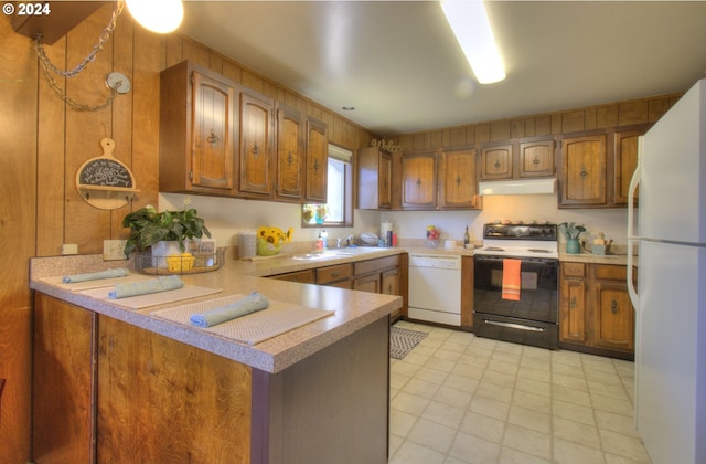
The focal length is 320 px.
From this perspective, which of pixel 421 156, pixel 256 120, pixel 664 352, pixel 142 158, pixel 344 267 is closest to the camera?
pixel 664 352

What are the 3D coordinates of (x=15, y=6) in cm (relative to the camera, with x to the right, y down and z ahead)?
(-154, -103, 147)

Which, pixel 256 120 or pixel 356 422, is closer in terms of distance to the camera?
pixel 356 422

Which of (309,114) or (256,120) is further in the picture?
(309,114)

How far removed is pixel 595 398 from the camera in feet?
7.25

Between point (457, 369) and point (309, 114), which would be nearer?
point (457, 369)

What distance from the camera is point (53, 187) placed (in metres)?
1.61

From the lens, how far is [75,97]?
5.52 ft

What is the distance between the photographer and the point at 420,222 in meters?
4.38

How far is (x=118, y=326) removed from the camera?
113cm

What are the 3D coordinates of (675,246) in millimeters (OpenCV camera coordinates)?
(1329, 61, 1330)

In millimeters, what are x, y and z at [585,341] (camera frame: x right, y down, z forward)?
(2146, 1014, 2984)

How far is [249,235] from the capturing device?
8.20 ft

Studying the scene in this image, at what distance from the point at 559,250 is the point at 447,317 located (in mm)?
1420

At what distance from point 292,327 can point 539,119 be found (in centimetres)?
388

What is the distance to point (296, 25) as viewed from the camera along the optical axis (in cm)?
203

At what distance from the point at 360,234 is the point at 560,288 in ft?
7.35

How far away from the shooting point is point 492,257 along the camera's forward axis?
3.30 metres

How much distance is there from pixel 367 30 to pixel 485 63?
3.17ft

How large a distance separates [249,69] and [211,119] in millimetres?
842

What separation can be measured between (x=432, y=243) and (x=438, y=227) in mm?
229

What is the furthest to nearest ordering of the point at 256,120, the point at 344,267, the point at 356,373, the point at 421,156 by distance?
the point at 421,156
the point at 344,267
the point at 256,120
the point at 356,373

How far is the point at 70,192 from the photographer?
5.47ft
